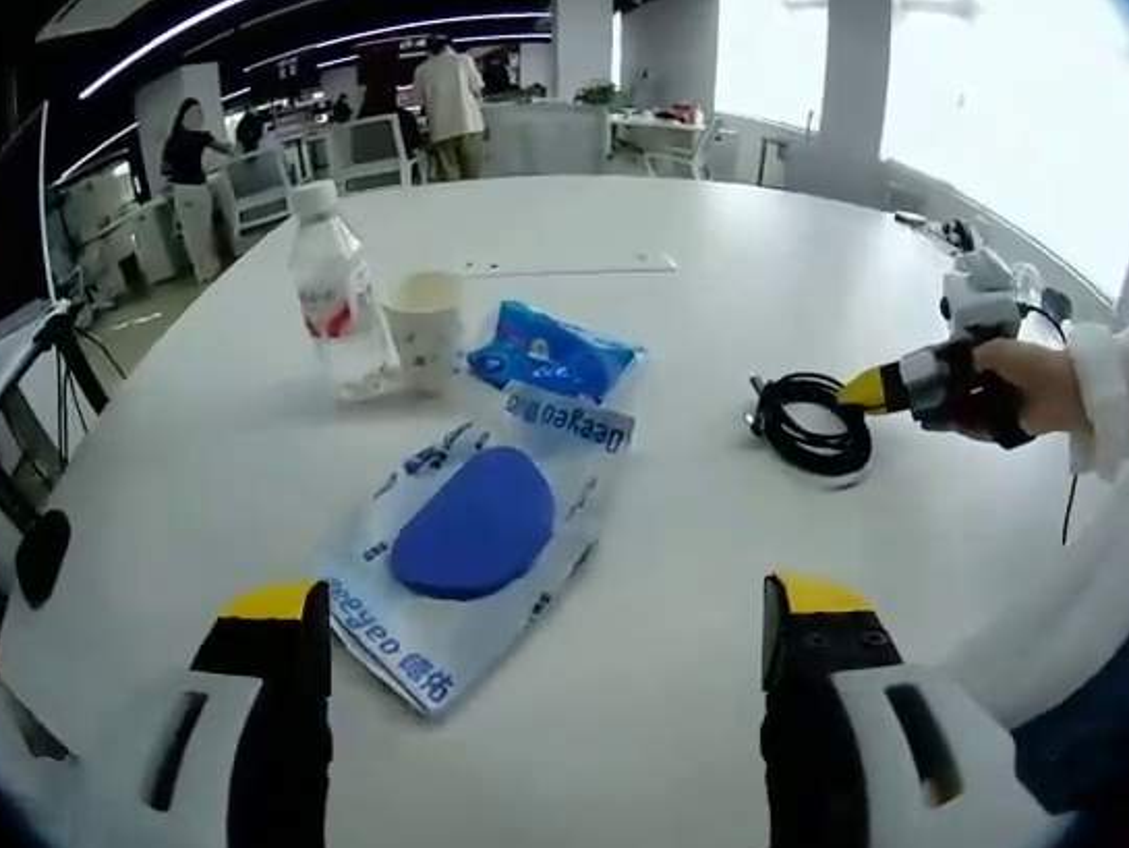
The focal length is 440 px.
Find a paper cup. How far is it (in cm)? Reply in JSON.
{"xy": [423, 303], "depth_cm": 31.3}
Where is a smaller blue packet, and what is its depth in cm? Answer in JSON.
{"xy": [535, 349], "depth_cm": 36.9}
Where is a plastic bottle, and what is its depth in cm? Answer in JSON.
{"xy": [340, 312], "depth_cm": 28.7}
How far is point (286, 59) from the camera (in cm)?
216.9
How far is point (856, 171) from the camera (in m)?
1.297
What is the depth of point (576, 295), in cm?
47.9
